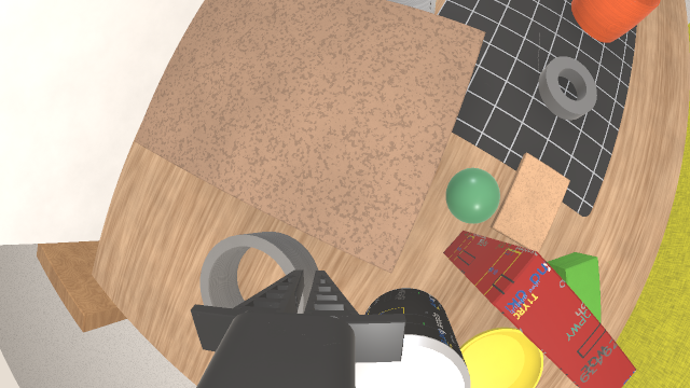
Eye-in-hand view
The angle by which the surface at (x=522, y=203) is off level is 0 degrees.
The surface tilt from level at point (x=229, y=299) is 90 degrees.
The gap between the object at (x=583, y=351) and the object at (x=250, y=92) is 3.5 cm.
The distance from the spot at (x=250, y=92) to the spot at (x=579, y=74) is 28.5 cm.
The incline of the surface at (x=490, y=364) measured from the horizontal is 0 degrees.
